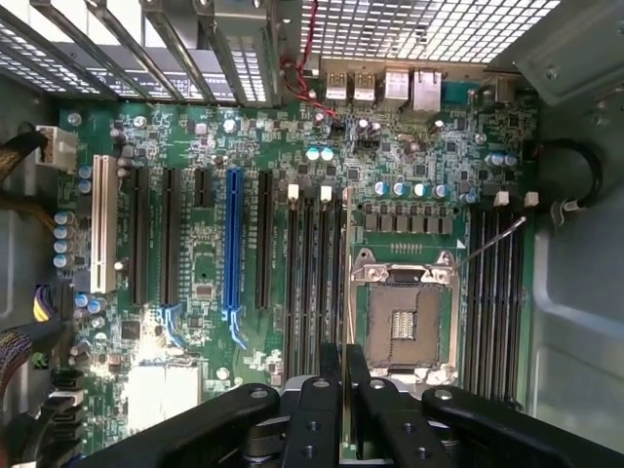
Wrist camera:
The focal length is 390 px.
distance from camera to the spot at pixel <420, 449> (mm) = 76
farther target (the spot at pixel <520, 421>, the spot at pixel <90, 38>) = spot at pixel <90, 38>
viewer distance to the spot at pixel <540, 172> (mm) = 261
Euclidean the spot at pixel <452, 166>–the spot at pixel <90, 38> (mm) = 220
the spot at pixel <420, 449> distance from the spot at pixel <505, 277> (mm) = 219
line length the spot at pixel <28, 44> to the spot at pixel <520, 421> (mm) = 237
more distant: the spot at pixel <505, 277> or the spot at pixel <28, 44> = spot at pixel <505, 277>
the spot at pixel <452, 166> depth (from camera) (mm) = 262
